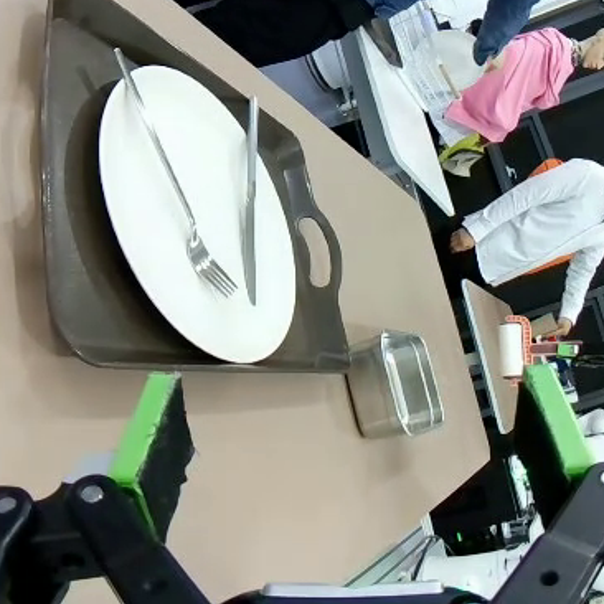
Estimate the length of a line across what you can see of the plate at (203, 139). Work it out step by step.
Physical size ≈ 24.8 cm
Edge pixels: (133, 72), (260, 358)
Apparent size = sqrt((260 - 133)^2 + (358 - 72)^2) = 313 px
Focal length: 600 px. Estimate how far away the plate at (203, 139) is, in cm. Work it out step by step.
Depth = focal length * physical size / apparent size = 600 * 24.8 / 313 = 47.5 cm
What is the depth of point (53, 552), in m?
0.086
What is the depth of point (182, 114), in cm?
49.2
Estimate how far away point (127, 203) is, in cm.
38.9
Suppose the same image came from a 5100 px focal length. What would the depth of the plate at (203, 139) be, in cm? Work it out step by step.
Depth = focal length * physical size / apparent size = 5100 * 24.8 / 313 = 404.1 cm
